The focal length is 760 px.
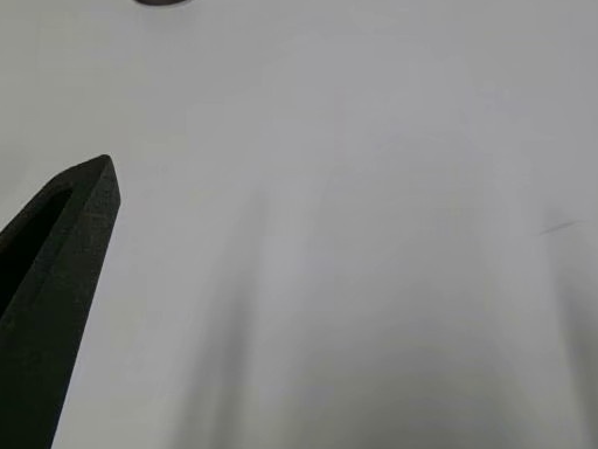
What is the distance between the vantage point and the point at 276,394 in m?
0.243

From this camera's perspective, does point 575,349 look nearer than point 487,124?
Yes

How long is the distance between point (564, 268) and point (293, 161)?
0.386 feet

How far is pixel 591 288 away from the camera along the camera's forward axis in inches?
10.43

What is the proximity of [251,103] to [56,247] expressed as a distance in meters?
0.247

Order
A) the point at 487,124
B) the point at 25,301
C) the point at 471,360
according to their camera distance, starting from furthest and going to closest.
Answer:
the point at 487,124, the point at 471,360, the point at 25,301

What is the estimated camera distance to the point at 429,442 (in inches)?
9.02

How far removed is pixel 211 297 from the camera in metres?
0.271

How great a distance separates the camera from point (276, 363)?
251 millimetres

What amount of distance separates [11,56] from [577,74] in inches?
10.98

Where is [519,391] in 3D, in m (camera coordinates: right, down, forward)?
(0.071, 0.053, 0.239)

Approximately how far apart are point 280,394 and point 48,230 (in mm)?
143

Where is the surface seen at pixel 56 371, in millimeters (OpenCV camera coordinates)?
(-34, 21, 108)

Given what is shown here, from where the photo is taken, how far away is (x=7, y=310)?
0.322 ft

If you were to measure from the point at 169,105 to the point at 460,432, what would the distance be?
0.199 metres

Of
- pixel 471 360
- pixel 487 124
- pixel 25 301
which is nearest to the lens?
pixel 25 301

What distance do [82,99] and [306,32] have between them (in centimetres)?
11.8

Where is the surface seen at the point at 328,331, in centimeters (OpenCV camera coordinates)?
(1.1, 3.6, 25.9)

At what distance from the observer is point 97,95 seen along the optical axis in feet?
1.170

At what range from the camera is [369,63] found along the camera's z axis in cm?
36.8

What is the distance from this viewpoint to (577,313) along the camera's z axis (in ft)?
0.847

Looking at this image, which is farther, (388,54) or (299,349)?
(388,54)

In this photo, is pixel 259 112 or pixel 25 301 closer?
pixel 25 301
